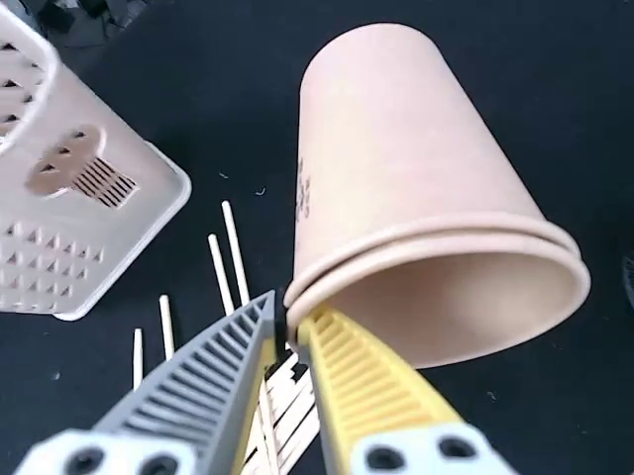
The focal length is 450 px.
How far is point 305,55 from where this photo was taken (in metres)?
0.37

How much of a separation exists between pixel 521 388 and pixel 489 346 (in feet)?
0.55

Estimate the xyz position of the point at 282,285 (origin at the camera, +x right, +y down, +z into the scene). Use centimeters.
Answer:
(-1.7, 3.9, 32.8)

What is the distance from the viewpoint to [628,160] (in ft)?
1.04

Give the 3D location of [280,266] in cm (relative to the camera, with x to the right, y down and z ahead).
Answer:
(-1.9, 2.6, 33.2)

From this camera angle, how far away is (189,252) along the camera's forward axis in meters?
0.34

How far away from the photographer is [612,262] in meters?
0.30

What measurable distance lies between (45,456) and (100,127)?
22.0 centimetres

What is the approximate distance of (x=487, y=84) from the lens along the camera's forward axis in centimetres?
34.5

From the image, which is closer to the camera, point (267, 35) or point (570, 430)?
point (570, 430)

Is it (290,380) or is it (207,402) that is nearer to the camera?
(207,402)

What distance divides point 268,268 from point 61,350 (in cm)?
16.8

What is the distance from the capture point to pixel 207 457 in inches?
2.90

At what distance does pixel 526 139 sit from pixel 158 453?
33.5 cm

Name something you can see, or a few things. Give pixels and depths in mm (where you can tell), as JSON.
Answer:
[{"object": "basket", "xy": [69, 198], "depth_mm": 265}, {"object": "nested cups", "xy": [416, 198]}]

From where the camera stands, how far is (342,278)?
0.11m

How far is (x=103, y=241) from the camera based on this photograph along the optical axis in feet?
1.03

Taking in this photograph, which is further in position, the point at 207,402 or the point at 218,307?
the point at 218,307
